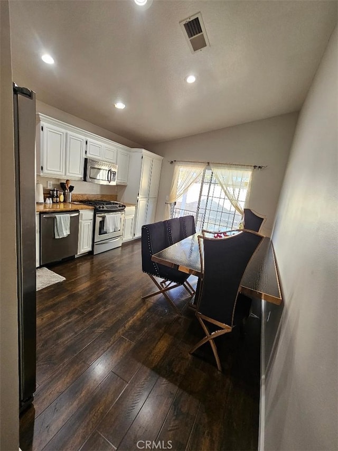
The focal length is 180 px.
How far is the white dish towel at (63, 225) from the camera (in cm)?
273.0
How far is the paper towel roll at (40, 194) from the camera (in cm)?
281.4
